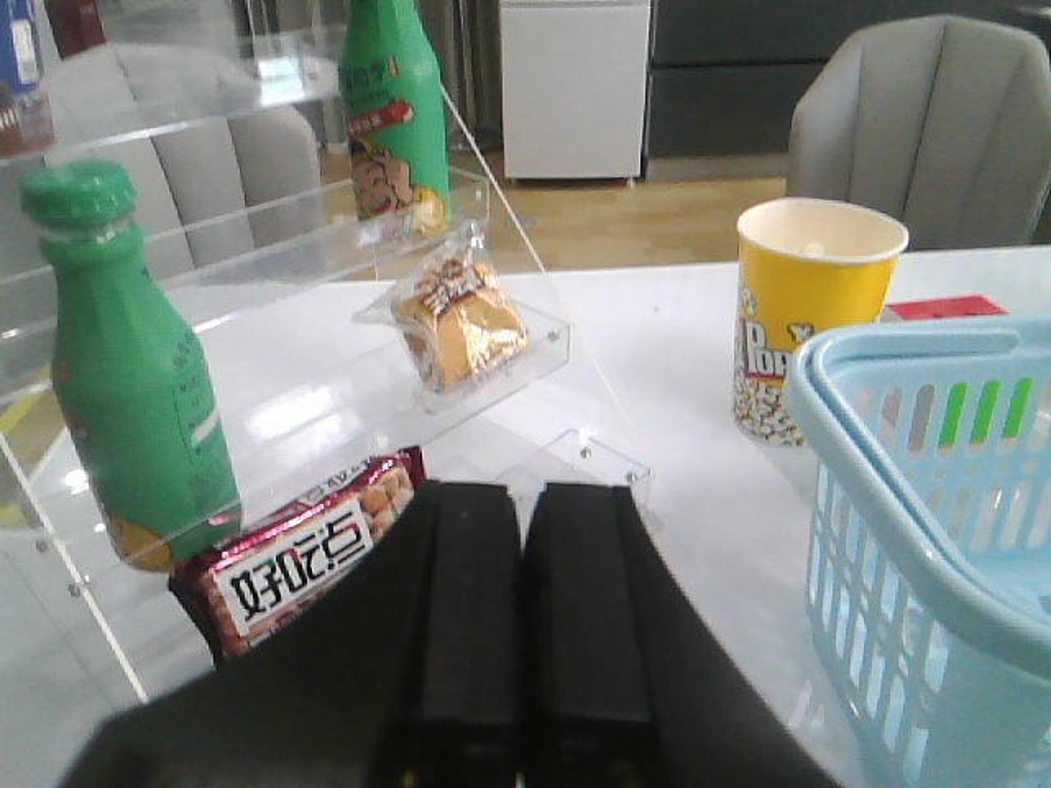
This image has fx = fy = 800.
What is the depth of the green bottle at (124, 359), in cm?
38.1
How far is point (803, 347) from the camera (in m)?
0.431
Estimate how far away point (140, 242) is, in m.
0.358
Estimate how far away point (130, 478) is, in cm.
38.9
